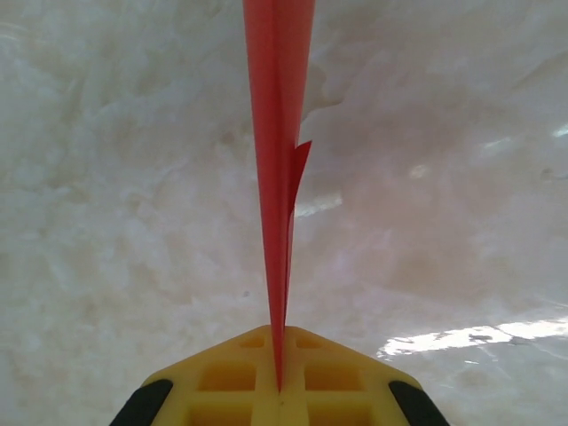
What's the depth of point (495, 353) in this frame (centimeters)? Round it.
Its depth is about 18 centimeters.
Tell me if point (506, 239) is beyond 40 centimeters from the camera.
no
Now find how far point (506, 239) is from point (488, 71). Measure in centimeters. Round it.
The distance is about 8 centimeters.
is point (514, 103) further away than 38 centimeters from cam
no
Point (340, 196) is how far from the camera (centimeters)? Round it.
Depth: 20 centimeters.
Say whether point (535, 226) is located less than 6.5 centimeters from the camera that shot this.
no
